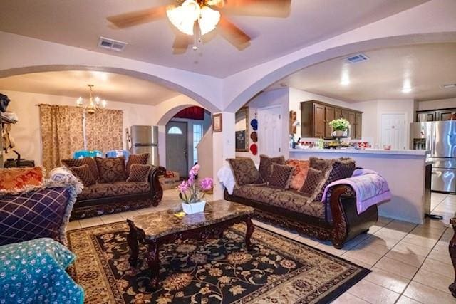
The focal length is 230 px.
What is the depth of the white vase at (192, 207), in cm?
242.6
